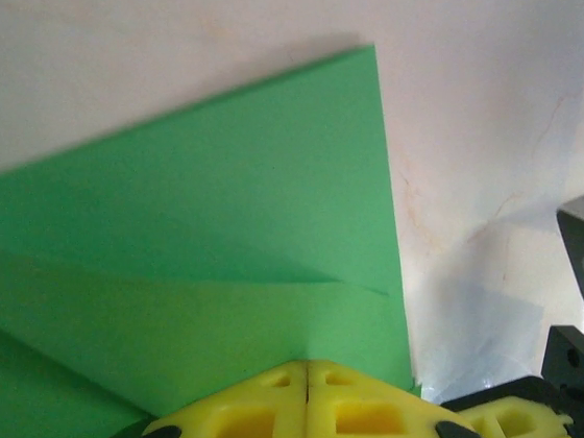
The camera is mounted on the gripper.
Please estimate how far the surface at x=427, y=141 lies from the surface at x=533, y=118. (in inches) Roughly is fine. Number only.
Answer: 3
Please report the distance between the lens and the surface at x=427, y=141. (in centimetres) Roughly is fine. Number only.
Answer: 11
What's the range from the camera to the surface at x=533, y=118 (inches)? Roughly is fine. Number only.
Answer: 6
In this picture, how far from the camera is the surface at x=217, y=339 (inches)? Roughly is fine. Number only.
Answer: 3
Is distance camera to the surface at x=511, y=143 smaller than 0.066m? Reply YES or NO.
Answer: NO.
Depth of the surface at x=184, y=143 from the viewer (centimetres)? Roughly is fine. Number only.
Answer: 6
